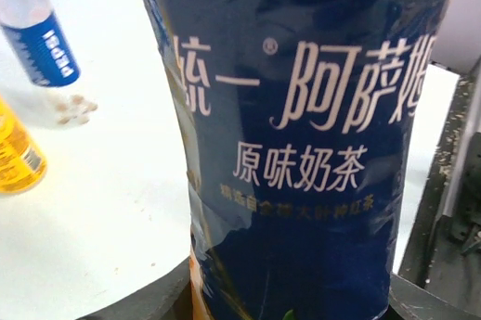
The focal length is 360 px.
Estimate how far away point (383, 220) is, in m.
0.073
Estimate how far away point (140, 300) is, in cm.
9.0
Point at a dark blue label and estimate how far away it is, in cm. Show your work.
Pixel: (40, 45)
Endpoints: (30, 26), (57, 87)
Size in pixels = √((57 − 30)² + (87 − 26)²) = 67 px
Real size ≈ 6.9 cm
Depth = focal length × real size / size in pixels = 360 × 6.9 / 67 = 37.1 cm
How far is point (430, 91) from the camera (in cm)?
59.1
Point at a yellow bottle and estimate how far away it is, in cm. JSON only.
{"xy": [18, 165], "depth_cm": 39.0}
